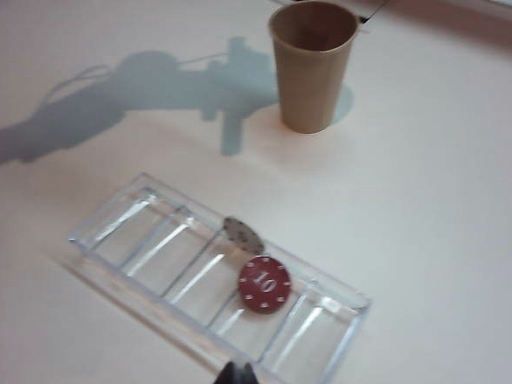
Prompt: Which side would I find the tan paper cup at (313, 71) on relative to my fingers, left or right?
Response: Right

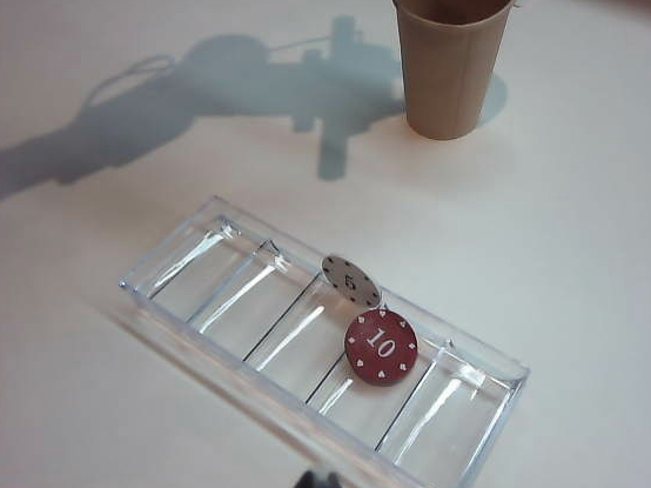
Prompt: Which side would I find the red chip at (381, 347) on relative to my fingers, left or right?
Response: Right

